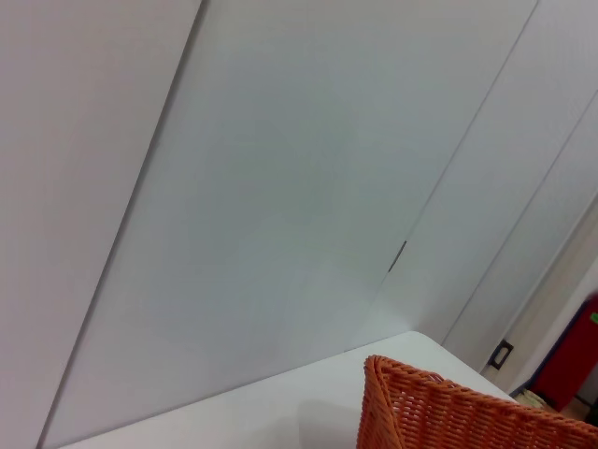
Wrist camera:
What distance separates the spot at pixel (21, 264) from the camera? -> roughly 12.2 in
So is the spot at pixel (590, 328) further from the camera than 60 in, would you say? -> yes
What is the direct line distance between the spot at pixel (590, 328) and the spot at pixel (246, 408)? -> roughly 92.9 in
Can you tell me whether the spot at pixel (246, 408) or the spot at pixel (456, 315) is closer to the camera? -> the spot at pixel (246, 408)
